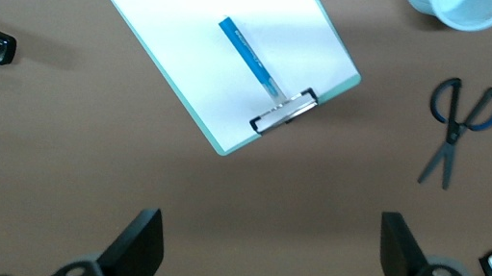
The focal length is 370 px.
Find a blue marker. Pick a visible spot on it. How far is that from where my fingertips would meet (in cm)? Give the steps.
Where the fingertips would meet: at (275, 221), depth ≈ 16.4 cm
Blue marker: at (232, 32), depth ≈ 45.5 cm
Forward = object depth − fingertip depth = 45.5 − 16.4 = 29.1 cm
Right of the fingertips ≈ -7.1 cm
Down from the fingertips ≈ -12.6 cm
Total distance = √(forward² + right² + down²) = √(29.1² + (-7.1)² + (-12.6)²) = 32.5 cm
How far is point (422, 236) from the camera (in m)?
0.555
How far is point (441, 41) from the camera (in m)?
0.475
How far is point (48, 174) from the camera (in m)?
0.523
